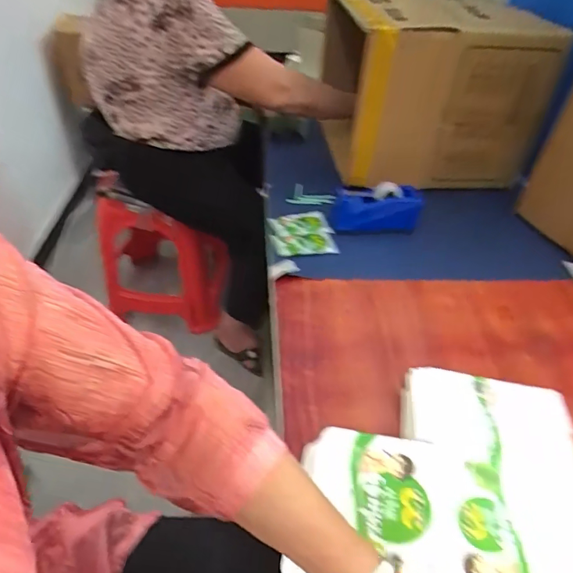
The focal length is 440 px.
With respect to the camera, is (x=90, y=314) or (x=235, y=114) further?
(x=235, y=114)

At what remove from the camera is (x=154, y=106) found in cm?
96.4

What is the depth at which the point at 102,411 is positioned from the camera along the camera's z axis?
256 millimetres

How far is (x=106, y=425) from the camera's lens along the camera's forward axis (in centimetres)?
27.1

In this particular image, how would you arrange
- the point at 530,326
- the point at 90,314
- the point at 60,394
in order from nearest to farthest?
the point at 60,394
the point at 90,314
the point at 530,326

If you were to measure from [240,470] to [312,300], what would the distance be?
0.378m

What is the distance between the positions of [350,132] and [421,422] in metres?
0.720

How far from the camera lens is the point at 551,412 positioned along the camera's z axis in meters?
0.486

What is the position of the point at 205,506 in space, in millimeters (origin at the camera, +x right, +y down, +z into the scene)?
(-59, 161, 326)

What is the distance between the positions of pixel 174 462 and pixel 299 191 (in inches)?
24.72

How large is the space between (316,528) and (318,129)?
0.884 m

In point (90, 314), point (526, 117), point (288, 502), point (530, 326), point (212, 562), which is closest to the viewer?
point (90, 314)

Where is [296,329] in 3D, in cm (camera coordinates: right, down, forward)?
(1.5, 6.2, 63.8)

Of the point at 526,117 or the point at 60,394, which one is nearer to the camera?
the point at 60,394

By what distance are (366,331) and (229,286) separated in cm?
74.8

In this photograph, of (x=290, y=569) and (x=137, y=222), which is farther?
(x=137, y=222)

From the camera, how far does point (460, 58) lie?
72.4cm

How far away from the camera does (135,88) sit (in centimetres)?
94.0

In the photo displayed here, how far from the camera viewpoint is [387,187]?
0.777 metres

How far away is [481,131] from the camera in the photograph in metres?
0.821

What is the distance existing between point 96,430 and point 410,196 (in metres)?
0.651

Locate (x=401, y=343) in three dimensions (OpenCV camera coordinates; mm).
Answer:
(158, 78, 608)

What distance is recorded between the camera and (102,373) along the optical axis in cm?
25.5
